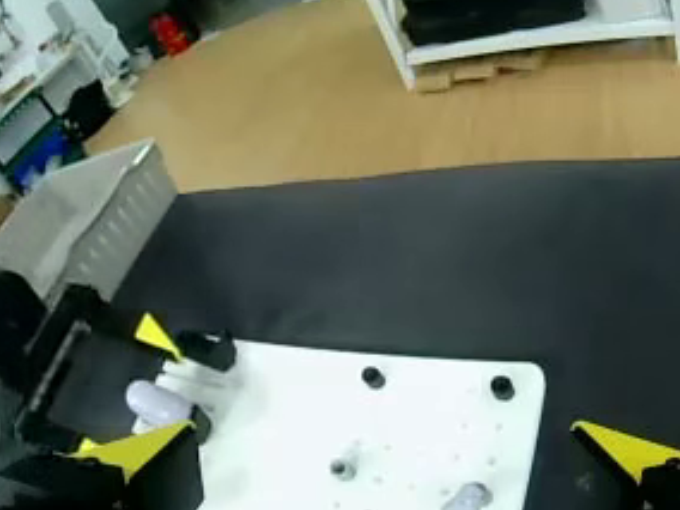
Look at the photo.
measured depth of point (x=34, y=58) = 3281mm
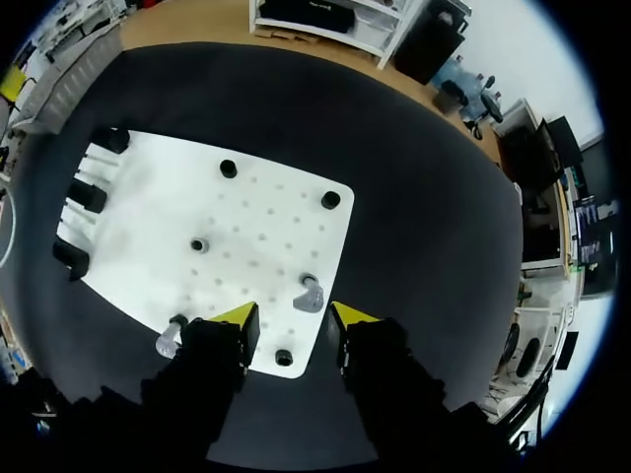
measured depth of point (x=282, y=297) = 144mm
